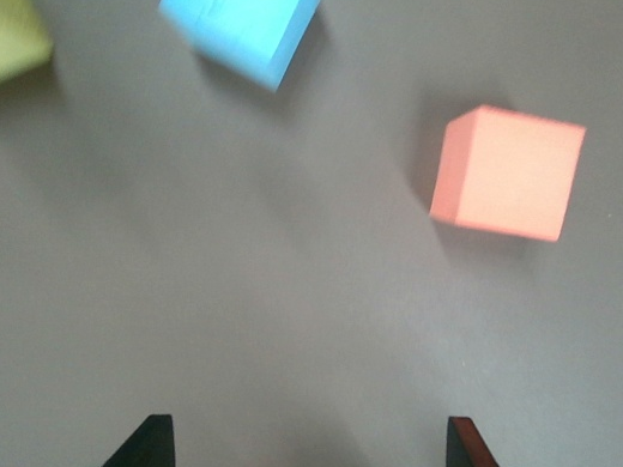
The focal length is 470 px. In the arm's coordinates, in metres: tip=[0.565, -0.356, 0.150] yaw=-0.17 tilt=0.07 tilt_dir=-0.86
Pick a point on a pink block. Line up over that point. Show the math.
Pink block: at (507, 163)
Going straight down, the gripper lands at: (312, 328)
Error right in the picture ≈ 0.107 m
Error up in the picture ≈ 0.104 m
Picture right, in the arm's axes = (cos(yaw), sin(yaw)) = (cos(-0.17), sin(-0.17)) = (0.986, -0.169)
Picture up, in the arm's axes = (-sin(yaw), cos(yaw)) = (0.169, 0.986)
Move = error right * picture right + error up * picture up = 0.107 * (0.986, -0.169) + 0.104 * (0.169, 0.986) = (0.123, 0.084) m
Target = tip + move = (0.565, -0.356) + (0.123, 0.084) = (0.688, -0.272) m
Distance to move = sqrt(0.123^2 + 0.084^2) = 0.149 m
Already lined up (within 0.02 m)? 0.149 >= 0.02, so no
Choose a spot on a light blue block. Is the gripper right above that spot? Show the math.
Light blue block: at (246, 19)
Going straight down, the gripper lands at: (312, 328)
Error right in the picture ≈ -0.027 m
Error up in the picture ≈ 0.176 m
Picture right, in the arm's axes = (cos(yaw), sin(yaw)) = (cos(-0.17), sin(-0.17)) = (0.986, -0.169)
Picture up, in the arm's axes = (-sin(yaw), cos(yaw)) = (0.169, 0.986)
Move = error right * picture right + error up * picture up = -0.027 * (0.986, -0.169) + 0.176 * (0.169, 0.986) = (0.003, 0.178) m
Target = tip + move = (0.565, -0.356) + (0.003, 0.178) = (0.568, -0.178) m
Distance to move = sqrt(0.003^2 + 0.178^2) = 0.178 m
Lined up (within 0.02 m)? 0.178 >= 0.02, so no
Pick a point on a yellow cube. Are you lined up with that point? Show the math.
Yellow cube: at (1, 40)
Going straight down, the gripper lands at: (312, 328)
Error right in the picture ≈ -0.163 m
Error up in the picture ≈ 0.176 m
Picture right, in the arm's axes = (cos(yaw), sin(yaw)) = (cos(-0.17), sin(-0.17)) = (0.986, -0.169)
Picture up, in the arm's axes = (-sin(yaw), cos(yaw)) = (0.169, 0.986)
Move = error right * picture right + error up * picture up = -0.163 * (0.986, -0.169) + 0.176 * (0.169, 0.986) = (-0.131, 0.201) m
Target = tip + move = (0.565, -0.356) + (-0.131, 0.201) = (0.434, -0.155) m
Distance to move = sqrt((-0.131)^2 + 0.201^2) = 0.240 m
Lined up (within 0.02 m)? 0.240 >= 0.02, so no
